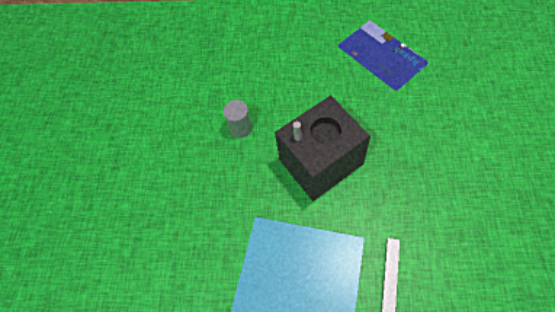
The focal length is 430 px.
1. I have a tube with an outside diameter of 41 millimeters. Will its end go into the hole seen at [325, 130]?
No.
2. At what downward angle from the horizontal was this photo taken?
64°.
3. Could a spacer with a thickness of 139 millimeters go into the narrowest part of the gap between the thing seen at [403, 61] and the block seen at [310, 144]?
No.
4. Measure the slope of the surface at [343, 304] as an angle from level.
0°.
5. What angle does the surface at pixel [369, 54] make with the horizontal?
0°.
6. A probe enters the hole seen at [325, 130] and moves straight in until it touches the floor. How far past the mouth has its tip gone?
10 millimeters.
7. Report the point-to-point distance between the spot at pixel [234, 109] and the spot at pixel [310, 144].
88 millimeters.
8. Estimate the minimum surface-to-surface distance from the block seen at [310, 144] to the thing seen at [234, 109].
42 millimeters.
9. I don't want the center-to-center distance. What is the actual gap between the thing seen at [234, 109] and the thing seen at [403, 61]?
133 millimeters.
